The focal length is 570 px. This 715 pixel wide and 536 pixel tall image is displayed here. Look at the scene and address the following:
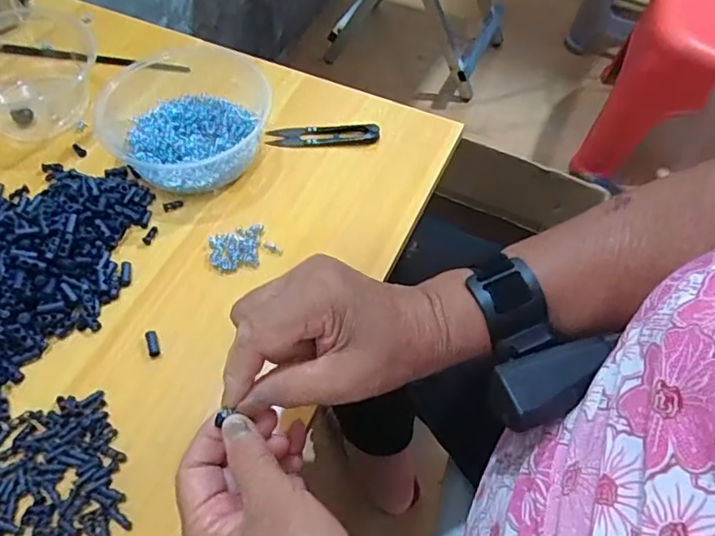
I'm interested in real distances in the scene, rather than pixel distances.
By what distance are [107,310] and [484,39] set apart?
45.96 inches

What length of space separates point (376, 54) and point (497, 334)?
1.165m

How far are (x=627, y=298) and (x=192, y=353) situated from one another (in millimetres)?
286

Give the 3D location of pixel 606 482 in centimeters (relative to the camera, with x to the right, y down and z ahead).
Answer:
(10.1, 8.7, 23.0)

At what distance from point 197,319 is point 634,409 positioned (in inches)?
11.72

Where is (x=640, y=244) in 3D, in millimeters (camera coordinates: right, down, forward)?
(156, -13, 312)

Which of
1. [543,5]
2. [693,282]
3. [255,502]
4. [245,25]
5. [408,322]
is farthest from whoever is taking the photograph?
[543,5]

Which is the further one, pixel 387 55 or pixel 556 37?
pixel 556 37

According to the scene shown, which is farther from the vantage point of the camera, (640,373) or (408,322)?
(408,322)

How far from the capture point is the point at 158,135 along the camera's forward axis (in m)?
0.500

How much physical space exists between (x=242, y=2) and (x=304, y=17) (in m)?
0.297

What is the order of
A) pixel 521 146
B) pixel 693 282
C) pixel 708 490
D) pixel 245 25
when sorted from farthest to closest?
pixel 521 146 > pixel 245 25 > pixel 693 282 > pixel 708 490

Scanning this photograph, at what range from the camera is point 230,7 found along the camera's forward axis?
1.084 meters

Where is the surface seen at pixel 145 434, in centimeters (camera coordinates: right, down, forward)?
(-14.2, 11.1, 37.8)

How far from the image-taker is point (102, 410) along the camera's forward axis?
1.257 ft

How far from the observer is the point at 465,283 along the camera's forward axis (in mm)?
323

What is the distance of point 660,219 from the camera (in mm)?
310

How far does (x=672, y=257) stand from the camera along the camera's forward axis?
12.12 inches

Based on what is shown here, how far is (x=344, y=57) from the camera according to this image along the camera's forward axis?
4.367 ft

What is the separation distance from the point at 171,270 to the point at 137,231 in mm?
48

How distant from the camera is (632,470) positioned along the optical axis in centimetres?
22.7

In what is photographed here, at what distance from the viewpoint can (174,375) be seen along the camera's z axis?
0.398 m
